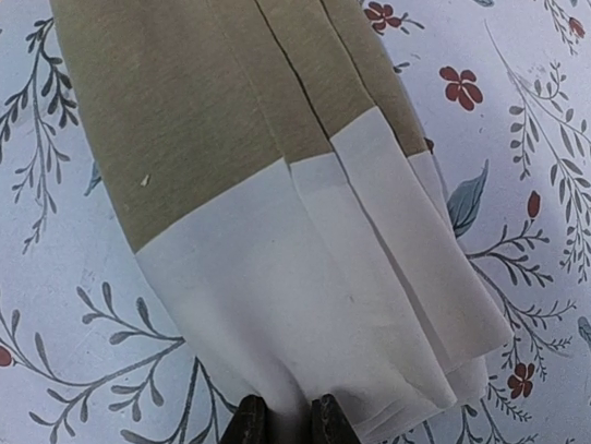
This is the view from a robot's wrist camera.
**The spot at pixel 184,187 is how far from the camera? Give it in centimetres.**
8.9

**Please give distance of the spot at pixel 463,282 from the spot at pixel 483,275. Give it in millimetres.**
12

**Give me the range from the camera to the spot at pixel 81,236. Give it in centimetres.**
9.2

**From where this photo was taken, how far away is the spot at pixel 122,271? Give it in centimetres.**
9.3

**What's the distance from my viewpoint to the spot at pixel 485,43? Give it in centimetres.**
11.6

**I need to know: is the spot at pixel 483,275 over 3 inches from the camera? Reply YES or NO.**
YES

